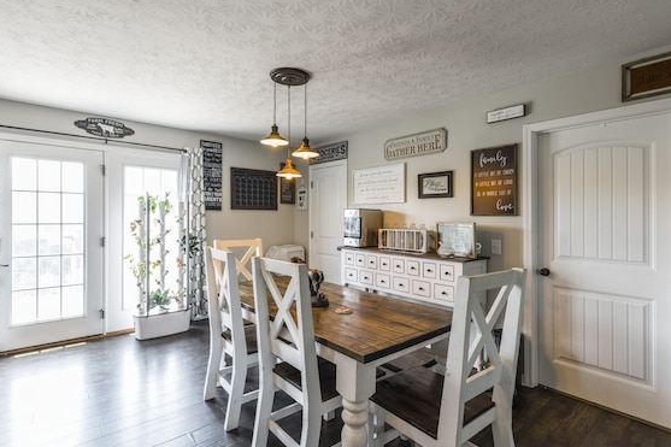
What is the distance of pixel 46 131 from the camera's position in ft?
11.1

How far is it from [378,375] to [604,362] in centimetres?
159

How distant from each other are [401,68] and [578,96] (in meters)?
1.29

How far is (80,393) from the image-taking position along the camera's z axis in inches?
100

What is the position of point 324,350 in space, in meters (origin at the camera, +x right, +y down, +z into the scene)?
(-0.05, 0.59, 1.62)

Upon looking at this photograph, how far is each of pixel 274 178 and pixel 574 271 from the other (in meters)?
3.77

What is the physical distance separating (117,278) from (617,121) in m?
4.76

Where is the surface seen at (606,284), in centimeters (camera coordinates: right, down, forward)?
(189, 43, 239)

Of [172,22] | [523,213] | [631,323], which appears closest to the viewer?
[172,22]

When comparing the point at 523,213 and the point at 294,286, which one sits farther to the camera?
the point at 523,213

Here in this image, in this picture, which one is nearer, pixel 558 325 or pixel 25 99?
pixel 558 325

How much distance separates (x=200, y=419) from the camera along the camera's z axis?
2236 millimetres

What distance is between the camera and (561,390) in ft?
8.48

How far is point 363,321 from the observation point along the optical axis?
6.09 feet

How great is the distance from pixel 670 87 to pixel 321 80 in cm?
225

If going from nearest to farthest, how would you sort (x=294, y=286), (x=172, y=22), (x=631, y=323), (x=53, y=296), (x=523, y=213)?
(x=294, y=286) < (x=172, y=22) < (x=631, y=323) < (x=523, y=213) < (x=53, y=296)

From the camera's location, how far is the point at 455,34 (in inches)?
78.7

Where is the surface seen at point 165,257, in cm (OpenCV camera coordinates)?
(-196, 39, 401)

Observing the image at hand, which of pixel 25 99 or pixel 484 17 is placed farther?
pixel 25 99

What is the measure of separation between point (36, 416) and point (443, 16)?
3464 millimetres

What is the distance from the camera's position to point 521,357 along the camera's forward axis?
8.89 ft

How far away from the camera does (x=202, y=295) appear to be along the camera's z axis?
14.1 feet

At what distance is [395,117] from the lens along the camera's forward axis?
11.9 ft
